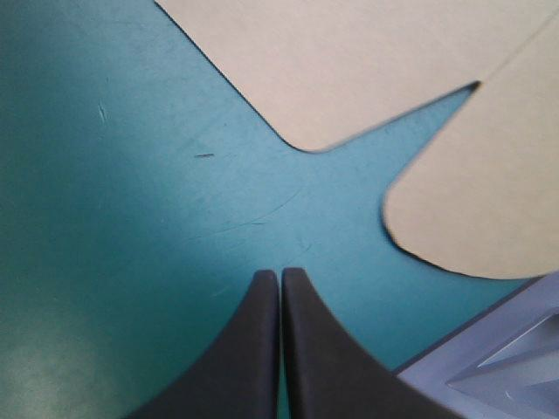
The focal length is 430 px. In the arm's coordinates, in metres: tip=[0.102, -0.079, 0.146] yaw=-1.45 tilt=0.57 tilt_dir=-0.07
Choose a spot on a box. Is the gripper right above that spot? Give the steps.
Box: at (472, 210)
Going straight down, the gripper lands at: (260, 291)
Offset right in the picture ≈ 0.104 m
Offset up in the picture ≈ 0.036 m
Picture right, in the arm's axes = (cos(yaw), sin(yaw)) = (cos(-1.45), sin(-1.45)) = (0.121, -0.993)
Picture up, in the arm's axes = (-sin(yaw), cos(yaw)) = (0.993, 0.121)
Move = offset right · picture right + offset up · picture up = 0.104 · (0.121, -0.993) + 0.036 · (0.993, 0.121) = (0.048, -0.099) m
Target = tip + move = (0.102, -0.079) + (0.048, -0.099) = (0.150, -0.178) m
Length of the move = √(0.048² + (-0.099)²) = 0.110 m
Lined up (within 0.02 m)? 0.110 ≥ 0.02, so no
